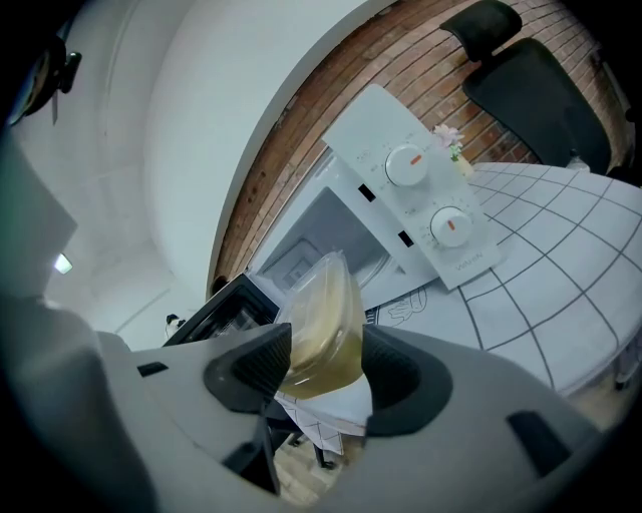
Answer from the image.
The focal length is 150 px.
> what is distance of point (429, 285) to the camera
A) 973 mm B) 215 mm C) 457 mm D) 2069 mm
B
> Would you say point (365, 302) sits under 100 mm away from the camera?
A) Yes B) No
B
> When you look at this photo, can you tell me which of the two, point (396, 373) or point (338, 170), is positioned farther away from the camera that took it?
A) point (338, 170) B) point (396, 373)
A
